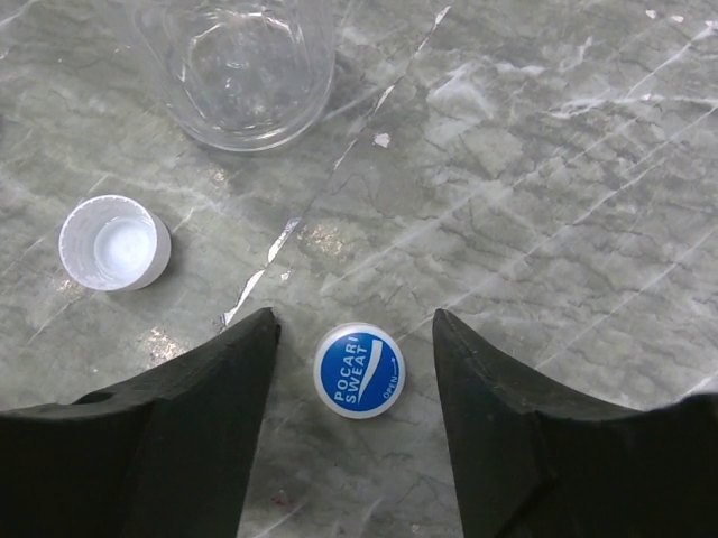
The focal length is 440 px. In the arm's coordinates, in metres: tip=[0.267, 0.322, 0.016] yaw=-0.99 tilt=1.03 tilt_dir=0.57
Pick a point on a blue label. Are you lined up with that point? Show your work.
Blue label: at (360, 364)
Going straight down, the gripper lands at: (351, 321)
Offset right in the image ≈ 0.003 m
Offset up in the image ≈ -0.014 m
Image right, in the arm's axes = (cos(yaw), sin(yaw)) = (cos(-0.99), sin(-0.99)) = (0.549, -0.836)
Image up, in the arm's axes = (-sin(yaw), cos(yaw)) = (0.836, 0.549)
Move = offset right × image right + offset up × image up = 0.003 × (0.549, -0.836) + (-0.014) × (0.836, 0.549) = (-0.010, -0.010) m
New position = tip + move = (0.267, 0.322) + (-0.010, -0.010) = (0.257, 0.312) m
Distance to move = √((-0.010)² + (-0.010)²) = 0.014 m
Lined up (within 0.02 m)? 0.014 < 0.02, so yes
